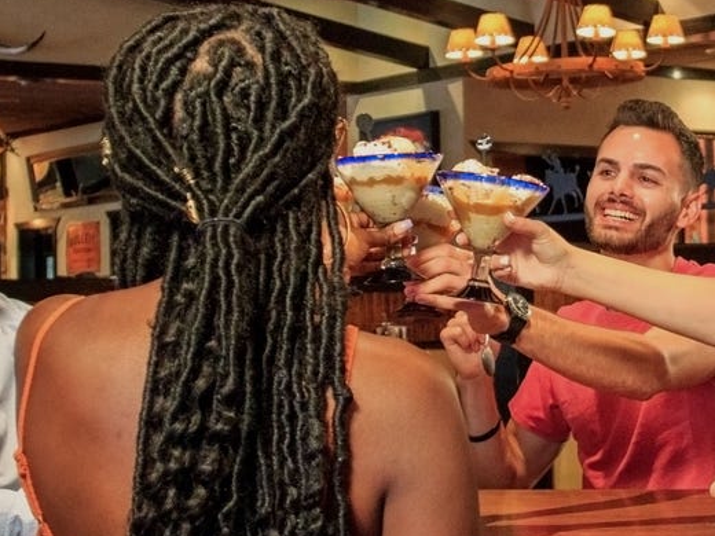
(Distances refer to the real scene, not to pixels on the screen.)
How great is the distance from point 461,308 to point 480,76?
33.3 feet

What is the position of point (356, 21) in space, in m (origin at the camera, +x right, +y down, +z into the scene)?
(0.00, -2.30, 14.68)

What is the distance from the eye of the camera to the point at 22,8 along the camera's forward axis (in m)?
13.6

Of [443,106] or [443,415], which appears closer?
[443,415]

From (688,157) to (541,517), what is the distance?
120 centimetres

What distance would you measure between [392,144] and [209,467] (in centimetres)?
82

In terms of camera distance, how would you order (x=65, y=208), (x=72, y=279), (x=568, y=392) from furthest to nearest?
(x=65, y=208) → (x=72, y=279) → (x=568, y=392)

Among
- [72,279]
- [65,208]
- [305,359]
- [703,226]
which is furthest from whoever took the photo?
[65,208]

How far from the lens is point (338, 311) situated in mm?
1392

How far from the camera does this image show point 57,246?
18.5m

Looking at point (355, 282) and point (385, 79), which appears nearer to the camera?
point (355, 282)

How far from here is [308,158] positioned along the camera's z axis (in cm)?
140

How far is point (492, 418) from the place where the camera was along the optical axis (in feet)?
8.77

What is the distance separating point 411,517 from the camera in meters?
1.35

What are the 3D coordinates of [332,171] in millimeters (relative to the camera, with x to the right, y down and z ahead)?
(-23, -90, 1456)

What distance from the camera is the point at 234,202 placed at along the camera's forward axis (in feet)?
4.49

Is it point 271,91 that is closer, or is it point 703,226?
point 271,91

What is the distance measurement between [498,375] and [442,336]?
1.70 metres

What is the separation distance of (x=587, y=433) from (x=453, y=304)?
0.84 metres

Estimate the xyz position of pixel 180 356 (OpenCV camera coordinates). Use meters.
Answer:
(-0.15, 0.08, 1.36)

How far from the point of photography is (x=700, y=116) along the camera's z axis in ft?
45.6

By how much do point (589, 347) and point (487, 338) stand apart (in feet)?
0.54

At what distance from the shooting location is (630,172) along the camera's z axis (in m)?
3.05
